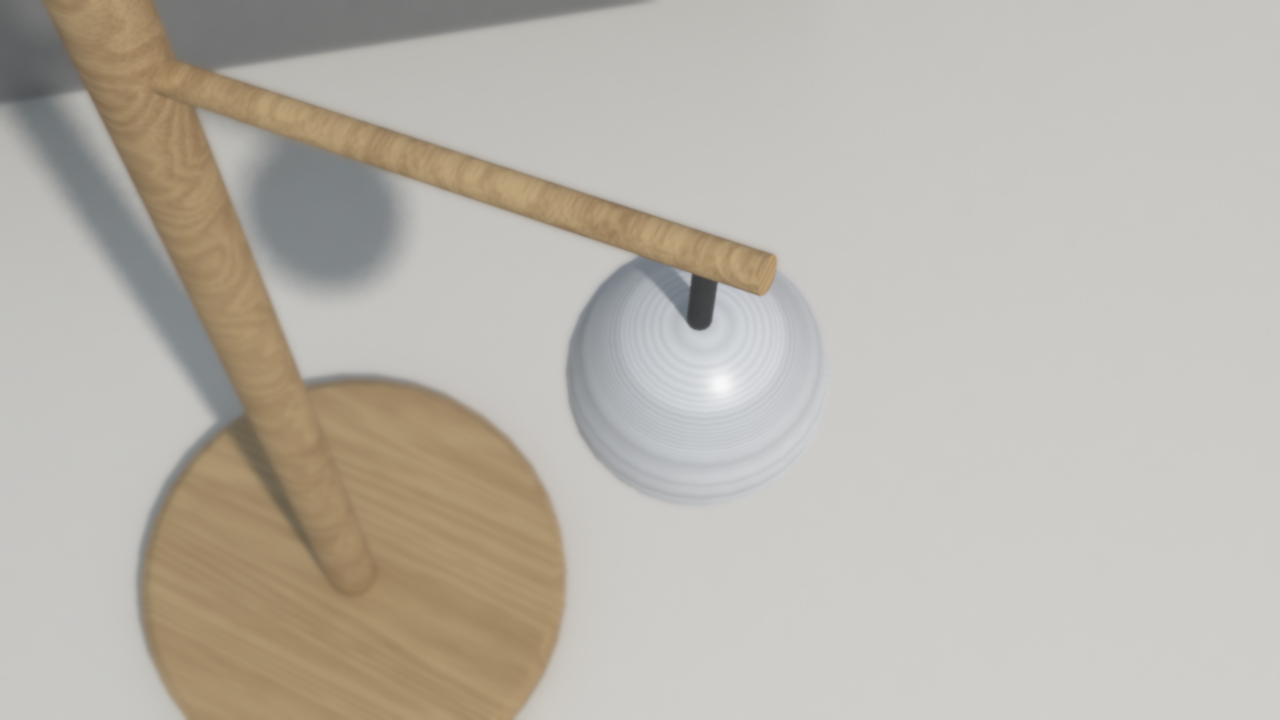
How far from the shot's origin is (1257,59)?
61.7 centimetres

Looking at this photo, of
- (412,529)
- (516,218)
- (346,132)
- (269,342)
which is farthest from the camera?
(516,218)

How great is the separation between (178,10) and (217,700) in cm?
20.0

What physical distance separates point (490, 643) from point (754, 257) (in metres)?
0.310

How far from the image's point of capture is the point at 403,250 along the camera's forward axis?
1.925 feet

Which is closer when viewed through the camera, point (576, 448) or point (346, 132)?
point (346, 132)

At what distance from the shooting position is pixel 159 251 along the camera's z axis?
1.919 feet

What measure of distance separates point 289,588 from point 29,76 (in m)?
0.180

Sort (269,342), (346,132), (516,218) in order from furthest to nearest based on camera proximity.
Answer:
(516,218) > (269,342) > (346,132)

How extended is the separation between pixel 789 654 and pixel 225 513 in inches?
6.32

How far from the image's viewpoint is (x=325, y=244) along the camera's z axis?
587mm

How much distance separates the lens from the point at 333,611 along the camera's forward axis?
53.3 cm

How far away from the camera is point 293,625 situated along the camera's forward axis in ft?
1.743

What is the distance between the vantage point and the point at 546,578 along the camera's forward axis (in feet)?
1.763

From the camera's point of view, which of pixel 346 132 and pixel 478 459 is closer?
pixel 346 132

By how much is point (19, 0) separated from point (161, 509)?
0.149 meters

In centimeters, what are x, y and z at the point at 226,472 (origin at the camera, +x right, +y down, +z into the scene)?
(-11.5, 3.1, 54.6)

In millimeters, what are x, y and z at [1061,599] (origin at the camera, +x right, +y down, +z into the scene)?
(118, 67, 553)

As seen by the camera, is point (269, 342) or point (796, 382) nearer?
point (796, 382)

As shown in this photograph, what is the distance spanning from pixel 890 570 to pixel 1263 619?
0.105 meters

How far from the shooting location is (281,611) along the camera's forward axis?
20.97 inches

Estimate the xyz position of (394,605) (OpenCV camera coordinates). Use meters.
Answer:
(-0.067, 0.067, 0.534)

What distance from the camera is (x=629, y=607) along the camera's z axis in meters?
0.549
